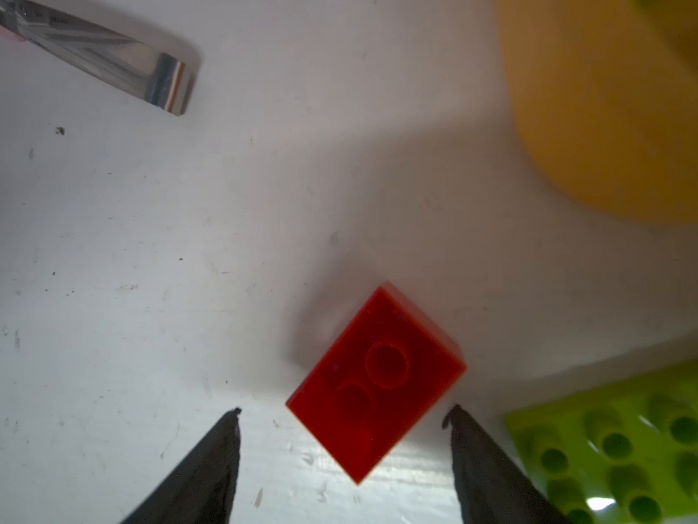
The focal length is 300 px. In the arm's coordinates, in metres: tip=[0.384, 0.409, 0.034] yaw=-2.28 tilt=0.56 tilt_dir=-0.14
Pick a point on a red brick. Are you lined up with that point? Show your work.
Red brick: pixel (375, 380)
Going straight down, the gripper lands at: (344, 425)
Offset right in the picture ≈ 0.011 m
Offset up in the picture ≈ 0.016 m
Picture right, in the arm's axes = (cos(yaw), sin(yaw)) = (cos(-2.28), sin(-2.28)) = (-0.651, -0.759)
Picture up, in the arm's axes = (-sin(yaw), cos(yaw)) = (0.759, -0.651)
Move = offset right × picture right + offset up × picture up = 0.011 × (-0.651, -0.759) + 0.016 × (0.759, -0.651) = (0.005, -0.019) m
Goal = tip + move = (0.384, 0.409) + (0.005, -0.019) = (0.389, 0.390) m
Distance to move = √(0.005² + (-0.019)²) = 0.01965 m
Lined up (within 0.02 m)? 0.01965 < 0.02, so yes
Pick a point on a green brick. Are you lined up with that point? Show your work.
Green brick: pixel (654, 436)
Going straight down, the gripper lands at: (344, 425)
Offset right in the picture ≈ 0.085 m
Offset up in the picture ≈ 0.005 m, after correcting for the viewing angle (in raw pixels, the point is below the landing spot)
Picture right, in the arm's axes = (cos(yaw), sin(yaw)) = (cos(-2.28), sin(-2.28)) = (-0.651, -0.759)
Picture up, in the arm's axes = (-sin(yaw), cos(yaw)) = (0.759, -0.651)
Move = offset right × picture right + offset up × picture up = 0.085 × (-0.651, -0.759) + 0.005 × (0.759, -0.651) = (-0.052, -0.068) m
Goal = tip + move = (0.384, 0.409) + (-0.052, -0.068) = (0.332, 0.341) m
Distance to move = √((-0.052)² + (-0.068)²) = 0.086 m
Lined up (within 0.02 m)? 0.086 ≥ 0.02, so no
